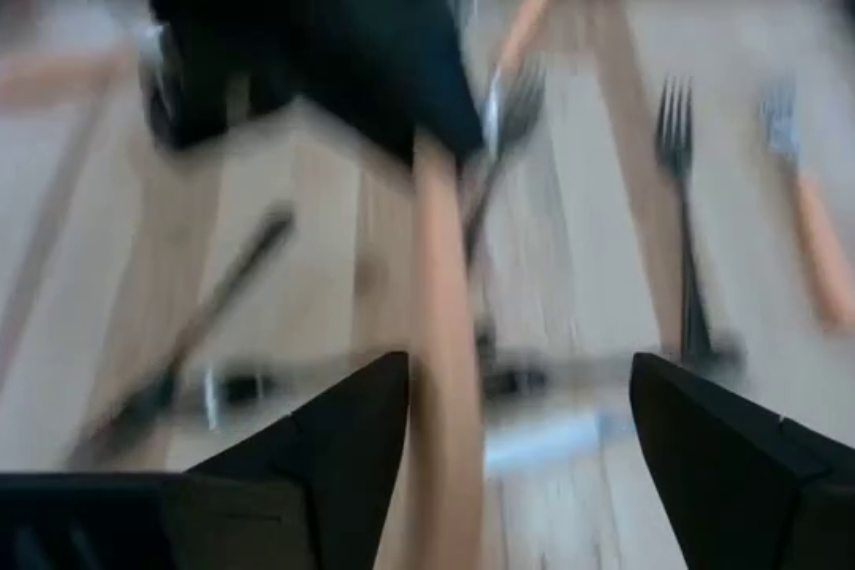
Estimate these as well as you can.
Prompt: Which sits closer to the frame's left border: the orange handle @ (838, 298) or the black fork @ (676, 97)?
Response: the black fork

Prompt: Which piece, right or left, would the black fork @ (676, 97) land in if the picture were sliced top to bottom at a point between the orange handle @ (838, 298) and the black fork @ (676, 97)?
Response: left

